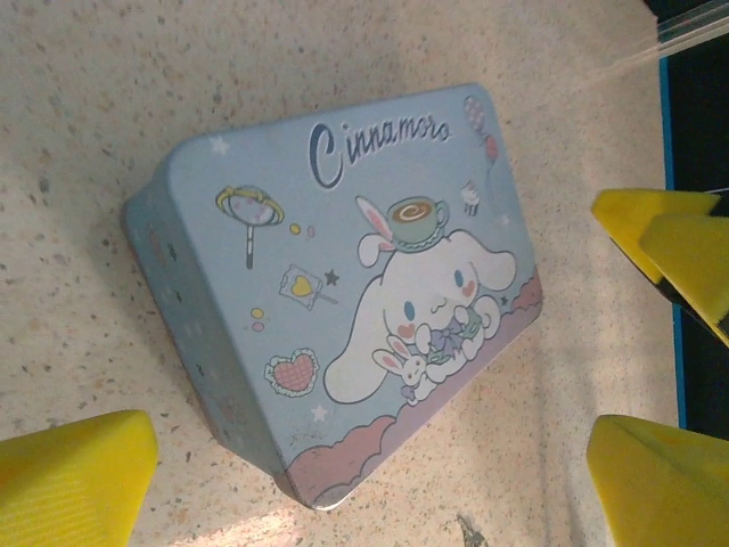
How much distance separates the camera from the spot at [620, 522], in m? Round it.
0.08 metres.
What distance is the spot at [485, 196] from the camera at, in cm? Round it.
22 centimetres.
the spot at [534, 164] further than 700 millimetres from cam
No.
